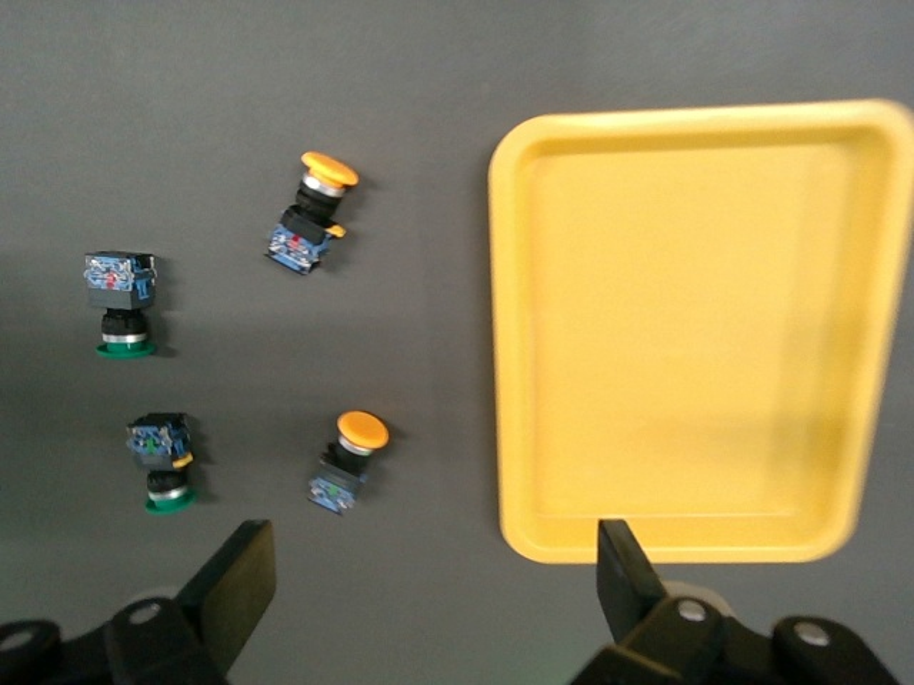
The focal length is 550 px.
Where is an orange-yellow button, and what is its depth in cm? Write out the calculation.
Location: (363, 428)
Edge pixels: (339, 430), (386, 430)
Size in pixels = 386 − 339 = 47 px
Physical size ≈ 3.7 cm
Depth = focal length × physical size / size in pixels = 550 × 3.7 / 47 = 43.3 cm
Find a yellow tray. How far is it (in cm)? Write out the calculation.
Location: (700, 263)
Edge pixels: (700, 109), (711, 560)
Size in pixels = √((711 − 700)² + (560 − 109)²) = 451 px
Physical size ≈ 33.4 cm
Depth = focal length × physical size / size in pixels = 550 × 33.4 / 451 = 40.7 cm
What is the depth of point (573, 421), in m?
0.432
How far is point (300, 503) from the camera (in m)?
0.477
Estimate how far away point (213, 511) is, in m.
0.486
